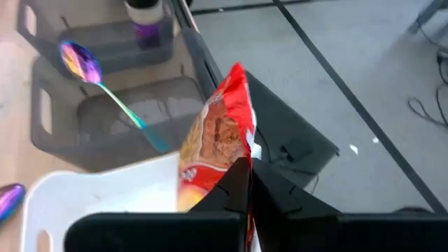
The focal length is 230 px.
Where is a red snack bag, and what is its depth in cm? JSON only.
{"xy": [218, 142], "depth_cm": 12.3}
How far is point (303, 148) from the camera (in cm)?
73.3
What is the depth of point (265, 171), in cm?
8.7
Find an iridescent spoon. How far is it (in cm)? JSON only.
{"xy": [81, 63], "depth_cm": 27.6}
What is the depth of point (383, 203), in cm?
117.4
